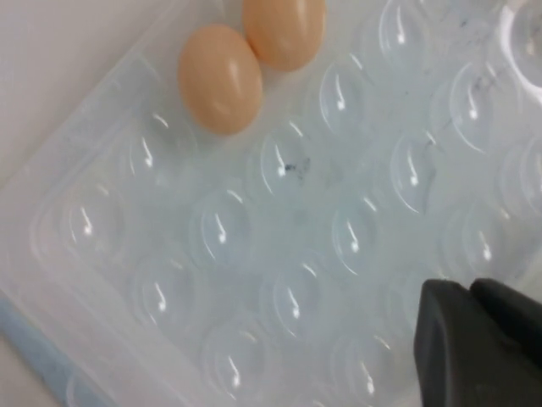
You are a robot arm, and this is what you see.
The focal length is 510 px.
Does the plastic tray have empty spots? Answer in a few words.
Yes, most are empty.
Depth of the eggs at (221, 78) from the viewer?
~10.0 inches
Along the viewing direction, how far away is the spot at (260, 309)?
~11.4 inches
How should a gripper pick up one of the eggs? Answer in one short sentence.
Grip it gently so the shell doesn't crack.
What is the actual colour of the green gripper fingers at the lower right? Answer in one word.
Black
